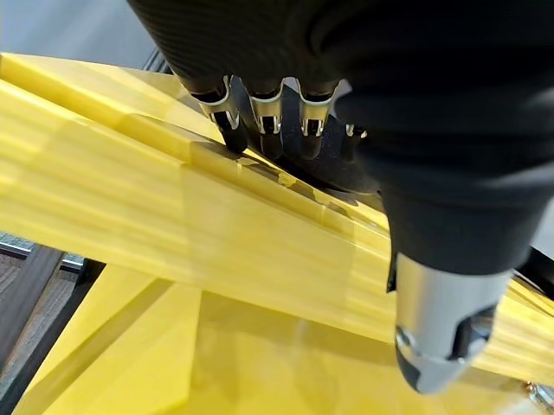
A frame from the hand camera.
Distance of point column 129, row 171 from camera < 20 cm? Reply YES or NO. YES
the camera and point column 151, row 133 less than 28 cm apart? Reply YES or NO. YES
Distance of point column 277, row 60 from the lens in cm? 7.0 cm
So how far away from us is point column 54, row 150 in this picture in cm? 9.3 cm
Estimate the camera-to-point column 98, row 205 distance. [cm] 10.3 cm
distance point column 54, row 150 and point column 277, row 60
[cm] 8.3 cm
